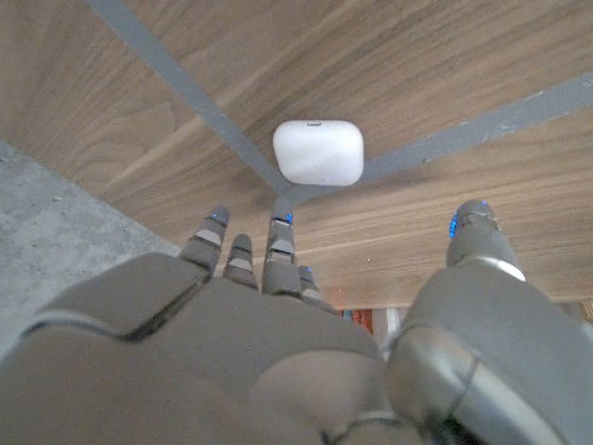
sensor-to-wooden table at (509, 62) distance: 126 millimeters
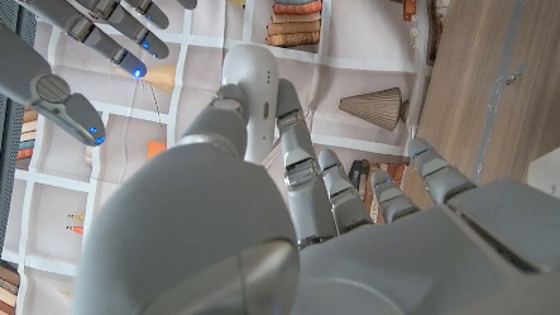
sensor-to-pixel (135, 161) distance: 656 millimeters
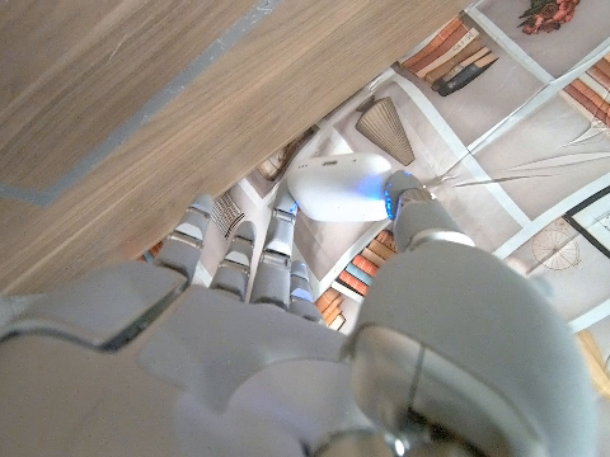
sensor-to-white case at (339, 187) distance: 144 millimeters
